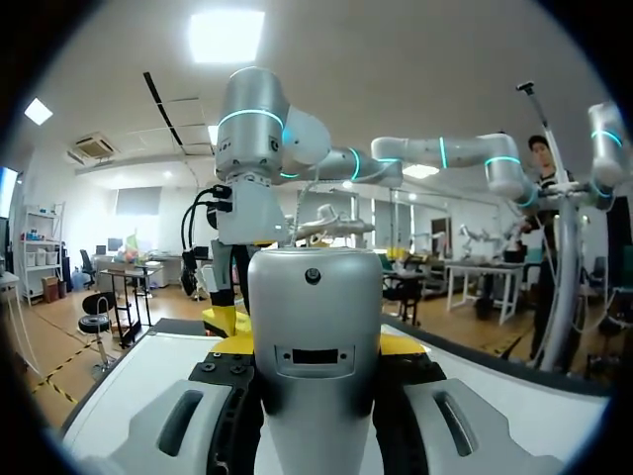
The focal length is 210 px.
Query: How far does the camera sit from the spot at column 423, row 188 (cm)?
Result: 432.5
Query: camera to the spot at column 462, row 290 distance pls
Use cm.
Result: 364.5
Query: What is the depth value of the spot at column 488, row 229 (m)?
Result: 3.171
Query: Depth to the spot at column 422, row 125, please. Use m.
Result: 2.261
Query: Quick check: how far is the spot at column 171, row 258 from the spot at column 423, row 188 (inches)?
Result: 230.6
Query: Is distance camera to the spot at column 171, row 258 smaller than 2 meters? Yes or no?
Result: no
